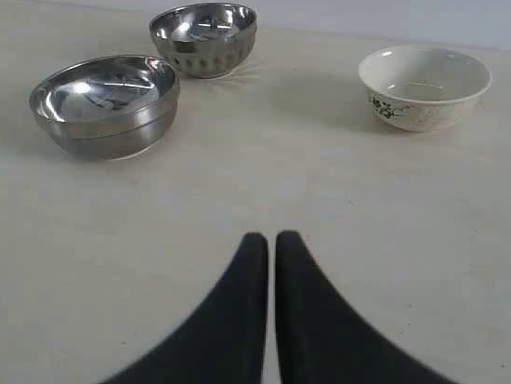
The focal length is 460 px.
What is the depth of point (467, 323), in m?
0.29
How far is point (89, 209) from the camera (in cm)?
39.7
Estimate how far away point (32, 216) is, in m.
0.39
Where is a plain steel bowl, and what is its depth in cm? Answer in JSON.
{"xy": [104, 104], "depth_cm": 47.9}
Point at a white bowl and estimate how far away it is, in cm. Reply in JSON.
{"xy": [425, 86], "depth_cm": 51.4}
